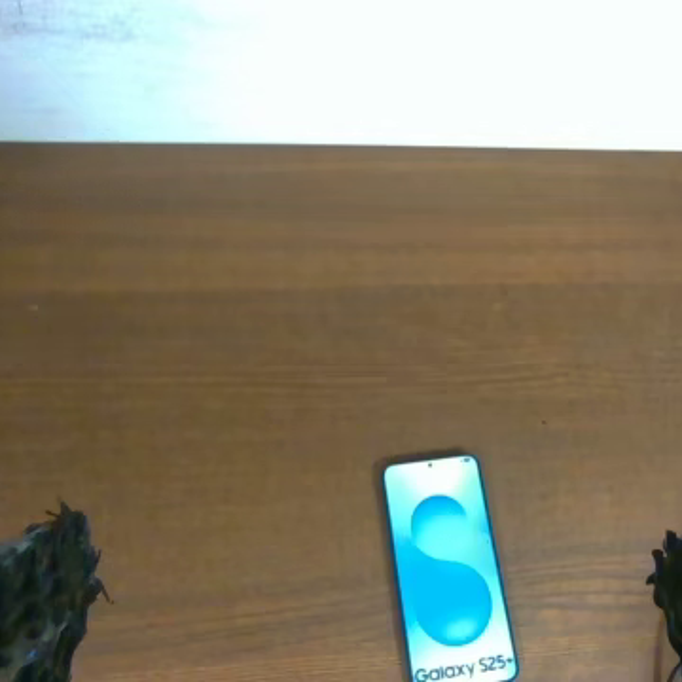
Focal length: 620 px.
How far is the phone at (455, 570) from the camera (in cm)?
45.6
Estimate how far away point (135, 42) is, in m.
0.46
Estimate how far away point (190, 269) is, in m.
0.52
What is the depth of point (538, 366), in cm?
52.0
